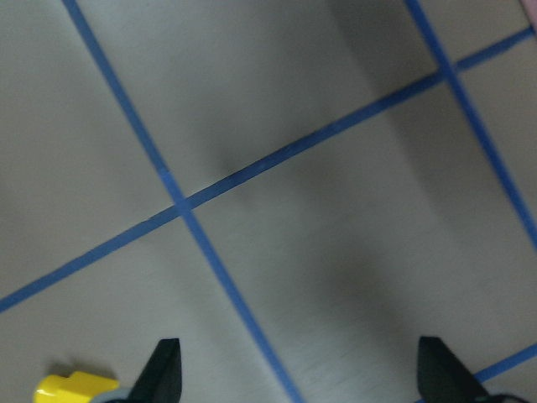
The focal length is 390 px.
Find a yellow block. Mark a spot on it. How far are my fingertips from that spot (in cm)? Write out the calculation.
Where the fingertips would meet: at (300, 342), depth ≈ 16.0 cm
Yellow block: at (75, 388), depth ≈ 30.7 cm
Forward = object depth - fingertip depth = 30.7 - 16.0 = 14.7 cm
Right of the fingertips ≈ -16.8 cm
Down from the fingertips ≈ 9.0 cm
Straight-line distance = √(forward² + right² + down²) = √(14.7² + (-16.8)² + 9.0²) = 24.1 cm
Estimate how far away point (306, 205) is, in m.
0.31
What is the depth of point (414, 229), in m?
0.31
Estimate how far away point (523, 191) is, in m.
0.30
